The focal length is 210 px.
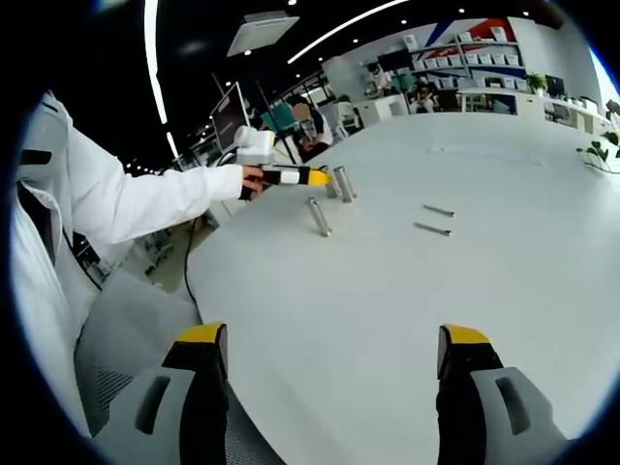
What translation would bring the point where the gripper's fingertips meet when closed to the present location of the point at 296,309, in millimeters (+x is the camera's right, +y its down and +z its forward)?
(-34, 20, 95)

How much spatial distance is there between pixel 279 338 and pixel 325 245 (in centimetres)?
14.6

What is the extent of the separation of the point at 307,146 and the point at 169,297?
2.38 meters

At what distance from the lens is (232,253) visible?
0.40 meters

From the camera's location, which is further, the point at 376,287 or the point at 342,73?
the point at 342,73

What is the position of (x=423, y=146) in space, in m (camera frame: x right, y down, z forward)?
(0.262, -0.237, 0.458)

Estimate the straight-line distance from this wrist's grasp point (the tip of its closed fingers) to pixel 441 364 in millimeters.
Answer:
75

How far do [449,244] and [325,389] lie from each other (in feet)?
0.64

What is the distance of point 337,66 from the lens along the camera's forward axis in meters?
4.12

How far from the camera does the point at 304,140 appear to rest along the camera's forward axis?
235.7 cm

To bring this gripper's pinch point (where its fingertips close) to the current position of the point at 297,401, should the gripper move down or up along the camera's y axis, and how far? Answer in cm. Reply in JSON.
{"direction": "down", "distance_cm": 7.9}

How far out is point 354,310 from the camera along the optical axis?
192 millimetres

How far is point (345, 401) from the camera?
0.12 m

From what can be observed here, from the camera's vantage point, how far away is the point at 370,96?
13.856 ft

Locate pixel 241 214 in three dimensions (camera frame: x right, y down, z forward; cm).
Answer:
(-24.1, -6.6, 56.7)

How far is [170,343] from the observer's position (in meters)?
0.20

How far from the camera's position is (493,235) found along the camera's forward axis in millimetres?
179

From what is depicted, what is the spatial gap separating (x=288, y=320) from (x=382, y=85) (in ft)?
15.16

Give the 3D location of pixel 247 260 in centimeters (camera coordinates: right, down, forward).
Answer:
(-13.7, 4.2, 35.0)

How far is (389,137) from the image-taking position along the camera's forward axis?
2.076ft

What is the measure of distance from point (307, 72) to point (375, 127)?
5.35 metres

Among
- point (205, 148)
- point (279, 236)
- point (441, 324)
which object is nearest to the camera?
point (441, 324)

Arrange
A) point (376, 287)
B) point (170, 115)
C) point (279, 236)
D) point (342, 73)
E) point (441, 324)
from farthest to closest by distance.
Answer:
point (342, 73)
point (170, 115)
point (279, 236)
point (376, 287)
point (441, 324)

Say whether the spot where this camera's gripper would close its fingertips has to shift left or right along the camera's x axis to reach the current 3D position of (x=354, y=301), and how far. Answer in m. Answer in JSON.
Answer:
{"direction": "right", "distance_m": 0.027}

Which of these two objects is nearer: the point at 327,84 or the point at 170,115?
the point at 170,115

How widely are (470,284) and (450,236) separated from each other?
0.235ft

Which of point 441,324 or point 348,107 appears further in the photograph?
point 348,107
